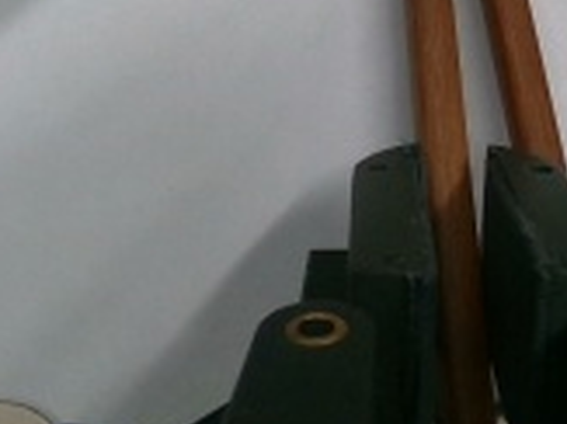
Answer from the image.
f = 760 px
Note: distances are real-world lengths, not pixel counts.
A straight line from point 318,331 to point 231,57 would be 6.7 cm long.
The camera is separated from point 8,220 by 11.8 cm.
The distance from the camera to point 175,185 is 11.9 cm.
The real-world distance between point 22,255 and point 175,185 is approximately 2.4 cm.
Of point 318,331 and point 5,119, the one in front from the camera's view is point 318,331.
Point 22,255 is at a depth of 11.6 cm.
